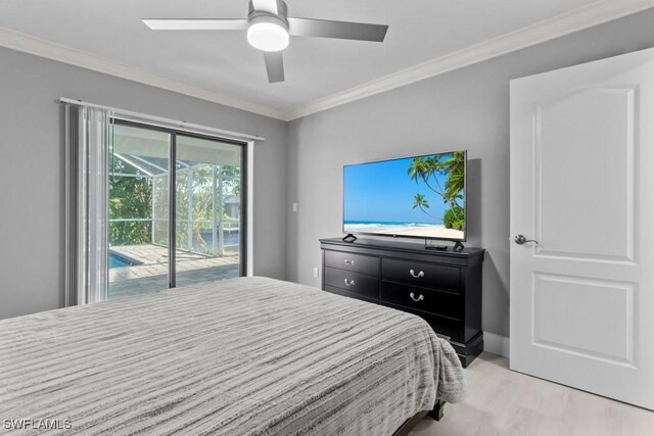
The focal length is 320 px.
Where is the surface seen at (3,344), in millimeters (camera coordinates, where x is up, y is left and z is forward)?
(-512, 1306, 1310)

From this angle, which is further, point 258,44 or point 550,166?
point 550,166

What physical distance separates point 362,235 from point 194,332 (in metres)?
2.37

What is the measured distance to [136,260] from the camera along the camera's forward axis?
3.40 m

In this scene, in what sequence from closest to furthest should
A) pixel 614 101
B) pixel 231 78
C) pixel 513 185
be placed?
1. pixel 614 101
2. pixel 513 185
3. pixel 231 78

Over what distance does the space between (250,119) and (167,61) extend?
1255mm

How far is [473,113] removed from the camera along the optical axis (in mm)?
2797

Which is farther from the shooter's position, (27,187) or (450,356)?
(27,187)

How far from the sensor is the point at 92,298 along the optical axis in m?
2.81

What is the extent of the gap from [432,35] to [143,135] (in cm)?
288

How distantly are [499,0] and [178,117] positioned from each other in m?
3.03

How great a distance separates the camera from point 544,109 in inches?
88.9

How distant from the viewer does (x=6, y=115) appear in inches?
98.2

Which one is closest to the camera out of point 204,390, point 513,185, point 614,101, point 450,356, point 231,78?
point 204,390

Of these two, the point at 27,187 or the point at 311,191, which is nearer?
the point at 27,187

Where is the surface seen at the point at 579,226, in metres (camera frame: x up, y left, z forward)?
(-0.05, -1.66, 2.12)

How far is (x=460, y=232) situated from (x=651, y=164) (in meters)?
1.20

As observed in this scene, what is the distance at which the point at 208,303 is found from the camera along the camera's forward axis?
1881 millimetres

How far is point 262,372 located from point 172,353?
394 millimetres

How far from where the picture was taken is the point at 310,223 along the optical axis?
4238 millimetres

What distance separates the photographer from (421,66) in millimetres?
3027

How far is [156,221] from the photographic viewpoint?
3.45 meters

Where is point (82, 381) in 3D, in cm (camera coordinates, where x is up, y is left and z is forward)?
(-52, 78, 103)
